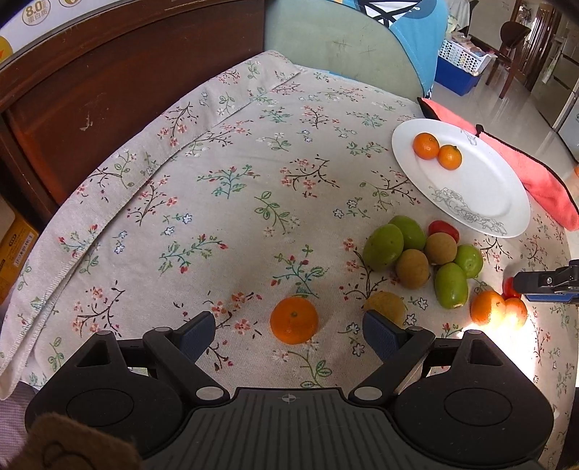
Operator: What width must the gripper clear to close on the small orange at (x=294, y=317), in cm? Format: JSON
Robot: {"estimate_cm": 2.9}
Operator: camera to the small orange at (x=294, y=317) distance pls
Use cm. Format: JSON
Robot: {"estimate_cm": 15.4}
Operator: Depth of the floral cloth at (x=250, y=196) from the viewer, in cm? Format: JSON
Robot: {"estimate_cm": 23.0}
